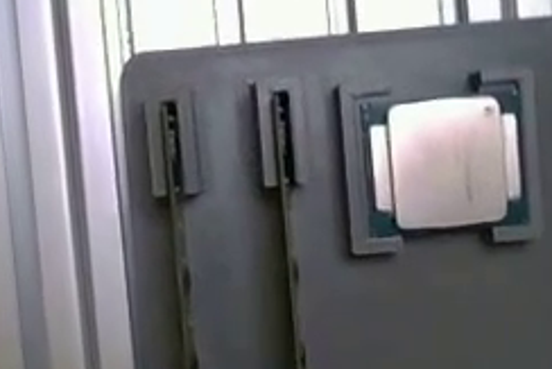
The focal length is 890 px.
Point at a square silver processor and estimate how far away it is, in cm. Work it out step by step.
Position in the image: (446, 155)
Endpoints: (374, 169), (518, 157)
Size in the image = √((518 − 374)² + (169 − 157)²) = 144 px
Physical size ≈ 4.8 cm
Depth = focal length × physical size ÷ size in the image = 890 × 4.8 ÷ 144 = 29.7 cm
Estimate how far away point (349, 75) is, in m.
0.307
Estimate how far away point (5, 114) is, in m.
0.318
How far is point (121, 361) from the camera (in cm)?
31.9
